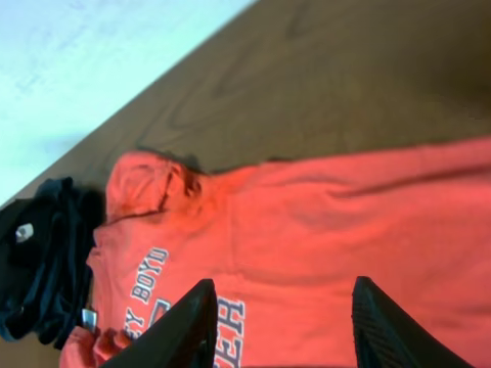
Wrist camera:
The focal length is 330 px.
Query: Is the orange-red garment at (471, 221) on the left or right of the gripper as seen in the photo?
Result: Should be right.
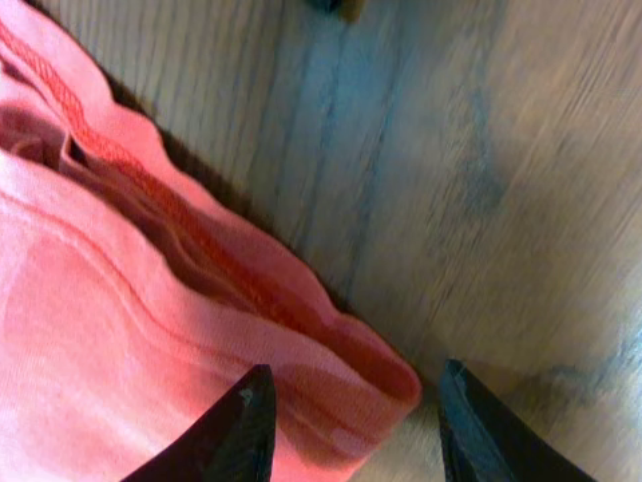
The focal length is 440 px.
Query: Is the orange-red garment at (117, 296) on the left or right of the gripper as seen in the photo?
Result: Should be left.
